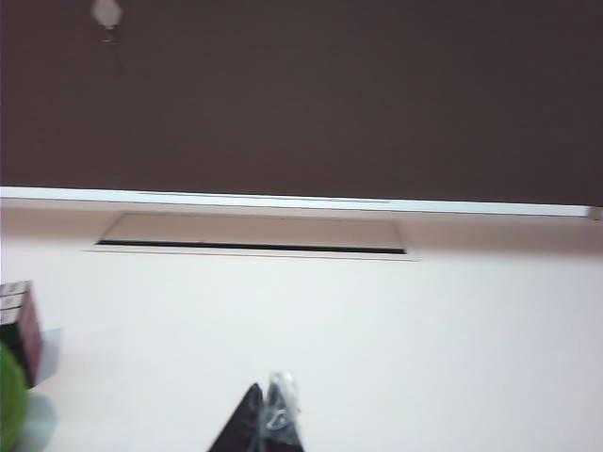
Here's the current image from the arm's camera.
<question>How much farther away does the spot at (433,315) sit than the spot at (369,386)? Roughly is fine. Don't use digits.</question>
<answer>Eight centimetres</answer>
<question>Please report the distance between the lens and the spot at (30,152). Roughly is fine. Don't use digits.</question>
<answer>Fifty-eight centimetres</answer>
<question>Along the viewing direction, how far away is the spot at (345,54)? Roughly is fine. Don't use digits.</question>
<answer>Fifty-four centimetres</answer>
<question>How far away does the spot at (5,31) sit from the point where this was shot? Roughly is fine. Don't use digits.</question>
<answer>Fifty-two centimetres</answer>
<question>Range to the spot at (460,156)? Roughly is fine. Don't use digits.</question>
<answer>Sixty centimetres</answer>
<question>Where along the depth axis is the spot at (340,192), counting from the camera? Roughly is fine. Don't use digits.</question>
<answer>Sixty-two centimetres</answer>
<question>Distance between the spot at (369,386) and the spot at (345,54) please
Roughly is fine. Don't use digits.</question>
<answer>Forty centimetres</answer>
